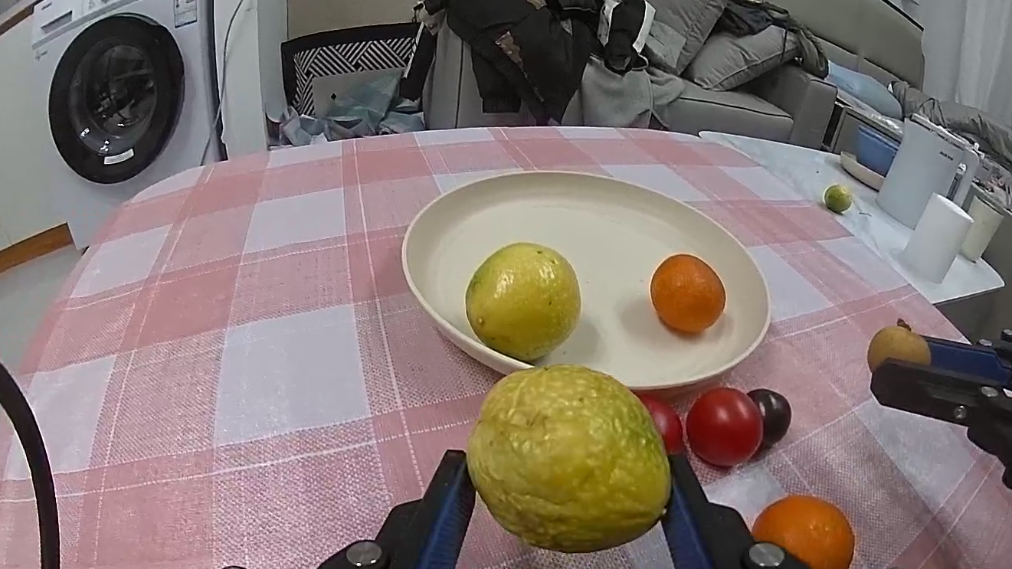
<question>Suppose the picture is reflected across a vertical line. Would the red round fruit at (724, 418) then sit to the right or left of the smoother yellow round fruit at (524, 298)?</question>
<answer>Left</answer>
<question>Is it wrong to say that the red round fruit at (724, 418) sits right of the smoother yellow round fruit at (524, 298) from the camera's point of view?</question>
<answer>No</answer>
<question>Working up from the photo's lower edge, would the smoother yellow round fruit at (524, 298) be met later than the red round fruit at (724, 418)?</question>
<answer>Yes</answer>
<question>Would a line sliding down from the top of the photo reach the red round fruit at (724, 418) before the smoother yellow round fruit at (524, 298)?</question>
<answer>No</answer>
